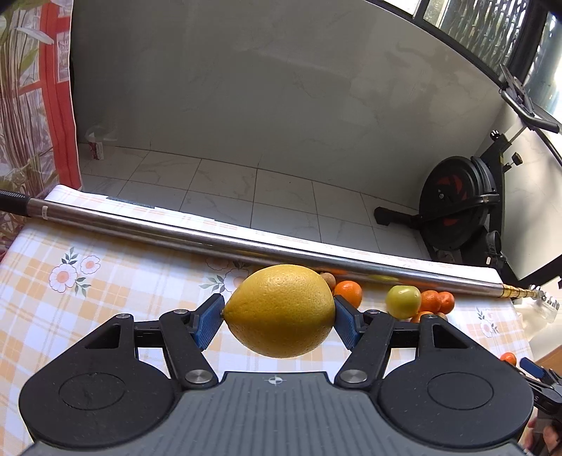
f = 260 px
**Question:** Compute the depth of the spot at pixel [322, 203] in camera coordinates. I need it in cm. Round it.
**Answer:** 128 cm

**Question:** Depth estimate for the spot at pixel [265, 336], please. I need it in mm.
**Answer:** 120 mm

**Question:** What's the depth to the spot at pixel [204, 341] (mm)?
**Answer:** 100 mm

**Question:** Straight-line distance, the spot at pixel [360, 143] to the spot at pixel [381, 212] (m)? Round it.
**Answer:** 0.37 m

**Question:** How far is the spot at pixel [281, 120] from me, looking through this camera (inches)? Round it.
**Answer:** 45 in

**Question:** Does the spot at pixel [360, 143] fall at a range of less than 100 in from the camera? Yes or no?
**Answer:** yes

